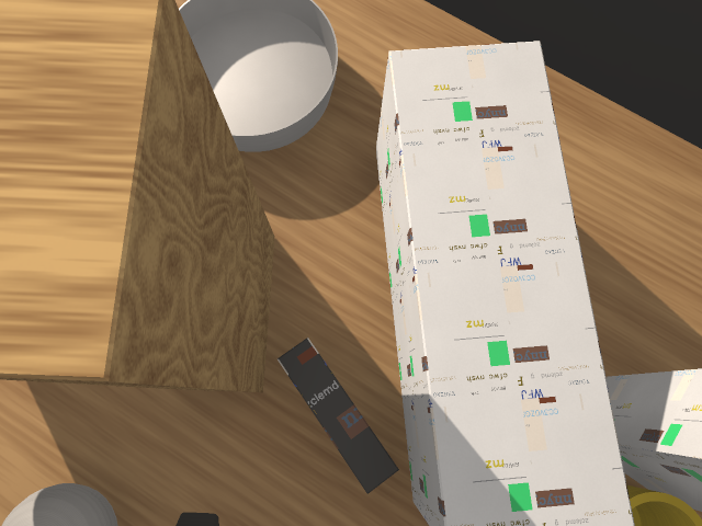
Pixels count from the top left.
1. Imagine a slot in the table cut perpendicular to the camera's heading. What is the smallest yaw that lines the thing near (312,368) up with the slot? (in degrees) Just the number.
55
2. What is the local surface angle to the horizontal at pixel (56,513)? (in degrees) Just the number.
43
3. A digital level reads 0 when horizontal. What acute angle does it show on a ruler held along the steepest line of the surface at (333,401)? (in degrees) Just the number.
0
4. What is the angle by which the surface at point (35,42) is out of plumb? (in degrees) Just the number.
90
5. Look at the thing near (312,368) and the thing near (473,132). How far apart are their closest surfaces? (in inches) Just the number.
0.3
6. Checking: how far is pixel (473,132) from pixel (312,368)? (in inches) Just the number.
6.0
